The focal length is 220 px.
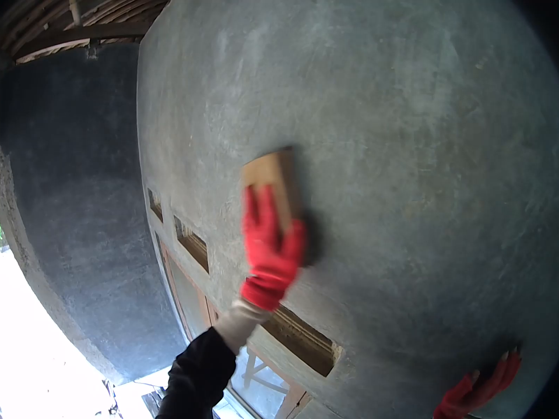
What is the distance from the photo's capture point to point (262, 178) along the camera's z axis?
0.315 metres

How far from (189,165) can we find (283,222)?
1.412ft

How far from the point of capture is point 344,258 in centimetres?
29.4

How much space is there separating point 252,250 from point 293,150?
16.6cm

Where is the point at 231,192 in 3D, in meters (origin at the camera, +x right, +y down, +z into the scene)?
(-0.104, -0.038, 0.463)

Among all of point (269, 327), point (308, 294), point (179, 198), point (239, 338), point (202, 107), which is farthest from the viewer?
point (179, 198)

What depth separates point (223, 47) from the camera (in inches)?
14.15

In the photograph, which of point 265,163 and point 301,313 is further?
point 301,313

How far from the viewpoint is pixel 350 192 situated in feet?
0.872

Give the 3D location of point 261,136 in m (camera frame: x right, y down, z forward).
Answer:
(-0.030, -0.127, 0.357)

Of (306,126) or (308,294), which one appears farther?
(308,294)

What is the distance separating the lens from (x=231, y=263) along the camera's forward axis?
1.782 ft

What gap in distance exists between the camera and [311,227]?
0.325 m

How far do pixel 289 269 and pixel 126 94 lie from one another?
1412 mm

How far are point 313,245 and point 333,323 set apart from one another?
151mm

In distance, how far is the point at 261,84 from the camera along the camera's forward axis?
1.057 feet

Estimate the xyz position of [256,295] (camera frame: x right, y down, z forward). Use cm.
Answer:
(-3.2, 12.3, 29.1)

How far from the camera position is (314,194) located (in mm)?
308

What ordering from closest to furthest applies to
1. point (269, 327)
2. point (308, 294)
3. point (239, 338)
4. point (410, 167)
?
point (410, 167) → point (239, 338) → point (308, 294) → point (269, 327)

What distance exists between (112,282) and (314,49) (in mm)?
1795

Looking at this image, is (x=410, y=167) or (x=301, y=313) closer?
(x=410, y=167)

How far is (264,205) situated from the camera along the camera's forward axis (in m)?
0.303

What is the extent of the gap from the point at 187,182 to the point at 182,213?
15.2cm
